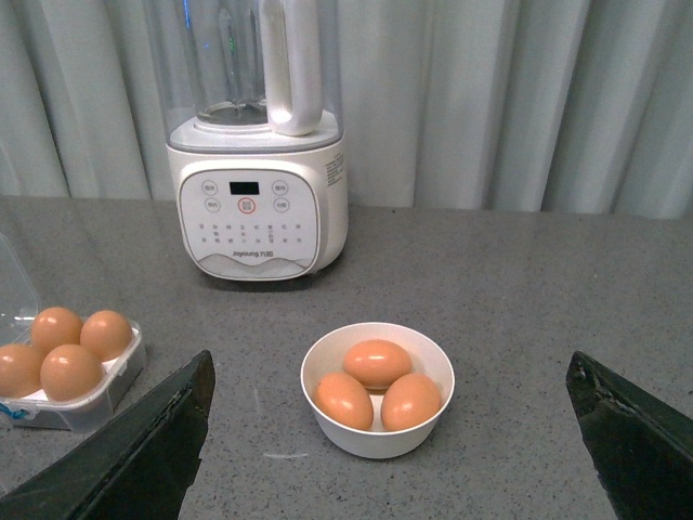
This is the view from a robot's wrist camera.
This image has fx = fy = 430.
Camera-to-point (x=433, y=261) range? [meters]
Answer:
0.578 m
What is the depth value of point (x=310, y=234)? [meters]
Answer:
0.468 m
How much extra depth does point (x=49, y=104) have over point (x=190, y=395)? [meters]
Answer:
0.608 m
If I'm looking through this camera, how far away is point (x=569, y=347)? [meters]
Answer:
0.428 m
How far does point (x=40, y=65) lie from the point of view of this shot? [meters]
Answer:
0.663 m
What distance is point (x=319, y=44) from the camera at? [meters]
Answer:
0.410 m
For the log: distance between point (x=310, y=234) and point (x=40, y=65)? [meters]
Answer:
0.552 m
